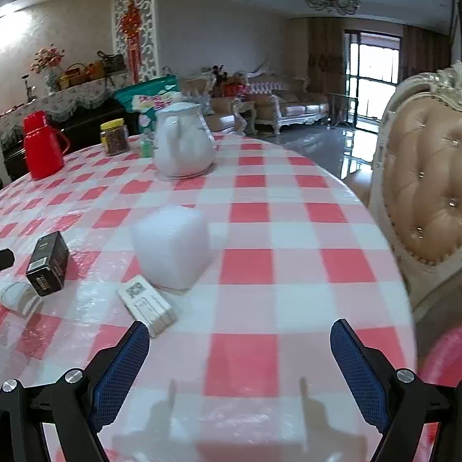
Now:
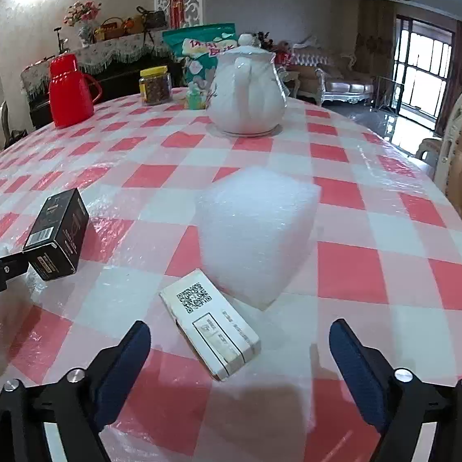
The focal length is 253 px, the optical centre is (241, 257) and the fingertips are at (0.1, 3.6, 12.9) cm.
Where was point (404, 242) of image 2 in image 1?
[300, 240]
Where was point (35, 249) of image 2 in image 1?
[35, 272]
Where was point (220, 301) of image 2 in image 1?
[150, 290]
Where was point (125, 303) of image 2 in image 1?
[96, 302]
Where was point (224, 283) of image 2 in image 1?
[154, 281]
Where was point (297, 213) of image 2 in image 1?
[183, 232]
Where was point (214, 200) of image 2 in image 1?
[137, 229]
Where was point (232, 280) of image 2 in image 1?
[158, 278]
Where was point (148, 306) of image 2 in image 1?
[111, 301]
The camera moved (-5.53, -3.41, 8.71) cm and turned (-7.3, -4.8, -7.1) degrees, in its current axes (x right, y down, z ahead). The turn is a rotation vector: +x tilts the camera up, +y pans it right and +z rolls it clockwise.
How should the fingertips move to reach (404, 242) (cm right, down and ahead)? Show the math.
In image 1: (300, 240)
Lens distortion: too large to triangulate
Depth ≈ 20.5 cm
Right of the camera ≈ 15.6 cm
Down from the camera ≈ -1.5 cm
Offset = (right, down, depth) - fingertips = (15.6, -1.5, 20.5) - (0.1, 3.6, 12.9) = (15.5, -5.1, 7.6) cm
Would the fingertips close on that exact spot? no
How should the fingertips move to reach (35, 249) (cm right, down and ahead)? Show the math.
In image 1: (35, 272)
Lens distortion: too large to triangulate
Depth ≈ 15.2 cm
Right of the camera ≈ -16.4 cm
Down from the camera ≈ -0.7 cm
Offset = (right, down, depth) - fingertips = (-16.4, -0.7, 15.2) - (0.1, 3.6, 12.9) = (-16.5, -4.3, 2.3) cm
Would the fingertips close on that exact spot? no
